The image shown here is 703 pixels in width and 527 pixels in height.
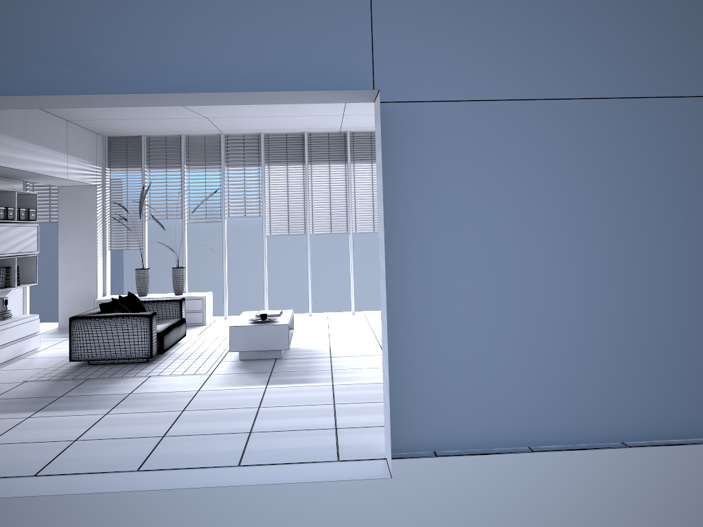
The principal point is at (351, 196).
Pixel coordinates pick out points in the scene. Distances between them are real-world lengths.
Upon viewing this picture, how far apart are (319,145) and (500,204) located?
6532 mm

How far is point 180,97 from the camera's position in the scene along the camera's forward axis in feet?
11.8

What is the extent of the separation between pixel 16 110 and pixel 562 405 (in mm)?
6633

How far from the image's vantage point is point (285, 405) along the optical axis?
490cm

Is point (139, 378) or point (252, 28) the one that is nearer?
point (252, 28)

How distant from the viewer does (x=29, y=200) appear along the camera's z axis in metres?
8.25

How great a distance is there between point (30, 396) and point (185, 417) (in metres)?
1.77

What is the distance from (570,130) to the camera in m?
3.96

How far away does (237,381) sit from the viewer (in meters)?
5.74

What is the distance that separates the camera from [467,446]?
381 cm

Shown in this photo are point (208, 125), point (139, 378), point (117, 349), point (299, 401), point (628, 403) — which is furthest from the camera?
point (208, 125)

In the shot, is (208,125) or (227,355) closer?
(227,355)

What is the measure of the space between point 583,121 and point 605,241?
796mm

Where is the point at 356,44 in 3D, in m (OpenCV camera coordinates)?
(0.03, -0.98, 3.92)

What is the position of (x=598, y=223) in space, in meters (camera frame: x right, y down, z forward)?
(1.61, 0.18, 3.93)

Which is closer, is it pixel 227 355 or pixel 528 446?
pixel 528 446

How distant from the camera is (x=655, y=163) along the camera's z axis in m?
3.98

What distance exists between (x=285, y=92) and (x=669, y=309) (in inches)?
111

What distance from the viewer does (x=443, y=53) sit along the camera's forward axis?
3946mm

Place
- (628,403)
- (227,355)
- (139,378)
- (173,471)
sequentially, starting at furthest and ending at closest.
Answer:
(227,355) → (139,378) → (628,403) → (173,471)

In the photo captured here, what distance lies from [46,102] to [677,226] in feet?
13.3

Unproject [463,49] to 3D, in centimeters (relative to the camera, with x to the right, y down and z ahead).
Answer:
(73, -96, 395)

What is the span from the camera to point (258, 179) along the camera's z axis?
33.3ft
